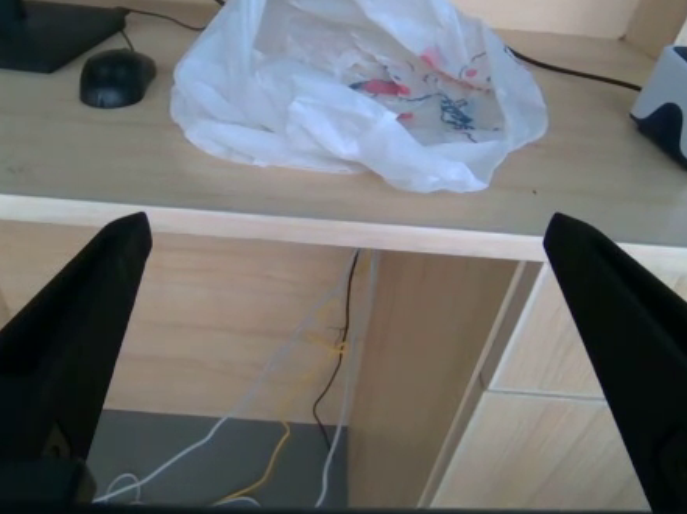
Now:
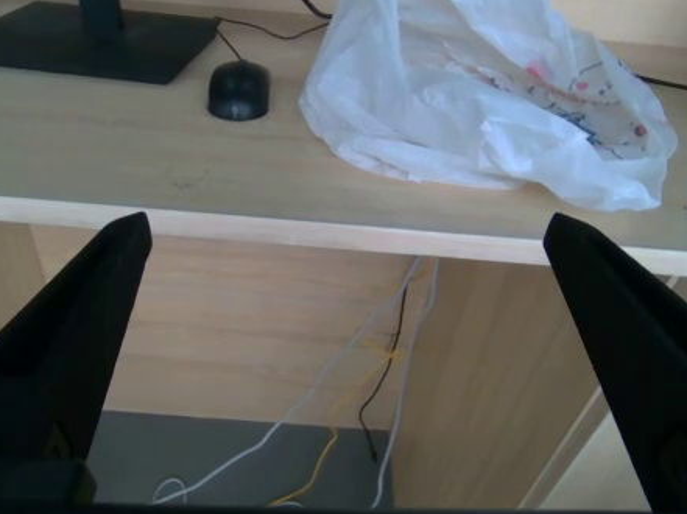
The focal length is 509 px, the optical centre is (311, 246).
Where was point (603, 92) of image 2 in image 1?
[490, 79]
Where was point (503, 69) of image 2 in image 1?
[404, 58]
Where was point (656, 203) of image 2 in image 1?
[483, 185]
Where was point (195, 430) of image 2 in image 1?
[150, 425]
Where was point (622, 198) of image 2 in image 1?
[442, 180]
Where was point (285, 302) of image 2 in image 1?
[231, 297]
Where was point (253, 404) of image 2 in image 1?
[207, 399]
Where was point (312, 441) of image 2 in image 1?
[266, 437]
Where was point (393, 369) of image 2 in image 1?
[343, 365]
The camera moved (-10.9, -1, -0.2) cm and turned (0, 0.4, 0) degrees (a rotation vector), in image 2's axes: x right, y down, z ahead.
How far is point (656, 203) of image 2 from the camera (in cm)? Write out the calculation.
Match in image 1: (483, 185)
Lens distortion: small
With the camera's turn undone = (483, 185) rotated by (0, -0.4, 0) degrees = (479, 185)
Disparity in x = 479 - 656 = -177 px
Pixels from centre = 479 - 311 = 168 px
Depth = (focal length · move right - pixels from centre · move ahead) / disparity = (509 · (-10.9) - 168 · (-0.2)) / (-177) = (-5548.1 - (-33.6)) / (-177) = -5514.5 / (-177) = 31.2 cm
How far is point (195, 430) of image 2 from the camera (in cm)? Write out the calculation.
Match in image 1: (150, 425)
Lens distortion: small
With the camera's turn undone = (150, 425) rotated by (0, -0.4, 0) degrees = (146, 425)
Disparity in x = 146 - 195 = -49 px
Pixels from centre = 146 - 311 = -165 px
Depth = (focal length · move right - pixels from centre · move ahead) / disparity = (509 · (-10.9) - (-165) · (-0.2)) / (-49) = (-5548.1 - 33) / (-49) = -5581.1 / (-49) = 113.9 cm
